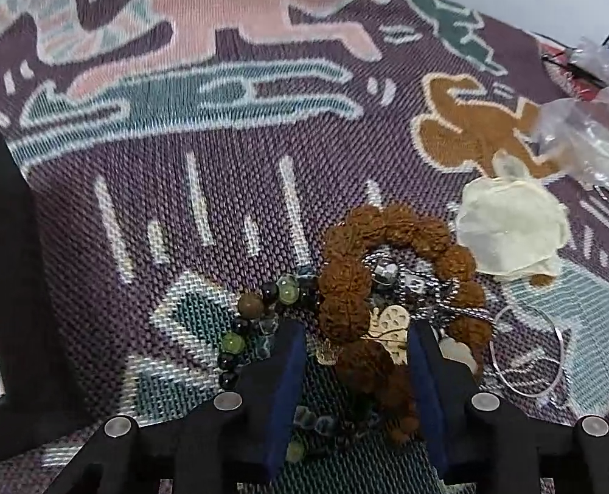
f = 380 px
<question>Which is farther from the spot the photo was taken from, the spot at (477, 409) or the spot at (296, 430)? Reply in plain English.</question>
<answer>That would be the spot at (296, 430).</answer>
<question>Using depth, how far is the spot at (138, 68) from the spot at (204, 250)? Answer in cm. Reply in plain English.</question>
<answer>14.5cm or so.</answer>
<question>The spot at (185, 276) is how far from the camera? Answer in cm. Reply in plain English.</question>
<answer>15.1cm, roughly.</answer>
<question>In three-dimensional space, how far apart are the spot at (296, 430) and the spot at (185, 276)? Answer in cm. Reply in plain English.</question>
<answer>Somewhere around 7.5cm.</answer>
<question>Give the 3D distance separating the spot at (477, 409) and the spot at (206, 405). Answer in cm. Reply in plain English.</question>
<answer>Just about 5.9cm.</answer>
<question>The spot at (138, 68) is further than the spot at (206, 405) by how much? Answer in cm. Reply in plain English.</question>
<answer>Something like 13.5cm.</answer>
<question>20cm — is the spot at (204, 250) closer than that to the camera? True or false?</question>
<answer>true</answer>
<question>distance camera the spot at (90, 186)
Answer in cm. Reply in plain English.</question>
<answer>Maybe 16.3cm.</answer>
